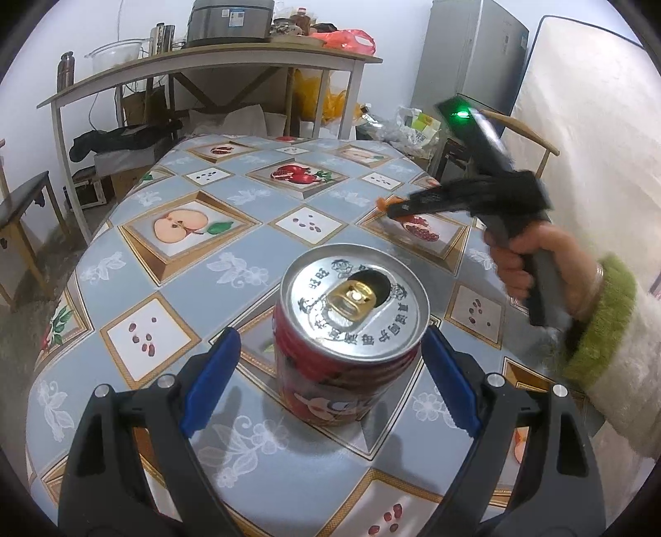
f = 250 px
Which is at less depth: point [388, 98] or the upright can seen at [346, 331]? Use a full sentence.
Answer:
From the camera's viewpoint, the closer of point [388, 98] and the upright can seen at [346, 331] is the upright can seen at [346, 331].
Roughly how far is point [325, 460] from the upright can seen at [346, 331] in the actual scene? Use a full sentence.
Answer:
In the real scene, point [325, 460] and the upright can seen at [346, 331] are separated by 0.096 meters, point to point.
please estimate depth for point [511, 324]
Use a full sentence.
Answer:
The camera sees point [511, 324] at a depth of 0.213 meters.
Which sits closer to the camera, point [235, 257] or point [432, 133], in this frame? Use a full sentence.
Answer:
In this photo, of point [235, 257] and point [432, 133], the one closer to the camera is point [235, 257].
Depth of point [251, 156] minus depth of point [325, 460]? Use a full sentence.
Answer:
The depth of point [251, 156] minus the depth of point [325, 460] comes out to 0.328 meters.
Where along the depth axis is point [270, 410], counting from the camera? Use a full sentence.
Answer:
The distance between the camera and point [270, 410] comes out to 0.133 meters.
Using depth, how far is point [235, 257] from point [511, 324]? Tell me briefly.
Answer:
Straight-line distance, point [235, 257] to point [511, 324]: 0.289 meters.
